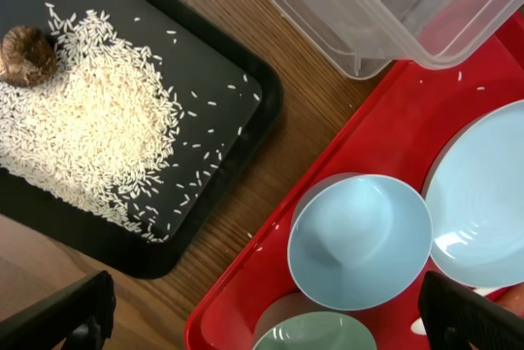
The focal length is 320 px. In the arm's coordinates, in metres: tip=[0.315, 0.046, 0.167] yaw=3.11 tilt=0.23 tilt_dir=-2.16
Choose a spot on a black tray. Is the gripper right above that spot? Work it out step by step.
Black tray: pixel (207, 59)
Where the gripper would land: (243, 165)
Error right in the image ≈ -0.026 m
Error up in the image ≈ 0.080 m
Image right, in the arm's axes = (cos(yaw), sin(yaw)) = (cos(3.11), sin(3.11)) = (-1.000, 0.032)
Image up, in the arm's axes = (-sin(yaw), cos(yaw)) = (-0.032, -1.000)
Move = error right × image right + error up × image up = -0.026 × (-1.000, 0.032) + 0.080 × (-0.032, -1.000) = (0.023, -0.081) m
Goal = tip + move = (0.315, 0.046) + (0.023, -0.081) = (0.338, -0.035) m
Distance to move = √(0.023² + (-0.081)²) = 0.084 m
Lined up (within 0.02 m)? 0.084 ≥ 0.02, so no
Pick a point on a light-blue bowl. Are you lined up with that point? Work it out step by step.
Light-blue bowl: pixel (360, 242)
Where the gripper would land: (243, 165)
Error right in the image ≈ 0.111 m
Error up in the image ≈ -0.080 m
Image right, in the arm's axes = (cos(yaw), sin(yaw)) = (cos(3.11), sin(3.11)) = (-1.000, 0.032)
Image up, in the arm's axes = (-sin(yaw), cos(yaw)) = (-0.032, -1.000)
Move = error right × image right + error up × image up = 0.111 × (-1.000, 0.032) + (-0.080) × (-0.032, -1.000) = (-0.108, 0.084) m
Goal = tip + move = (0.315, 0.046) + (-0.108, 0.084) = (0.207, 0.130) m
Distance to move = √((-0.108)² + 0.084²) = 0.137 m
Lined up (within 0.02 m)? 0.137 ≥ 0.02, so no
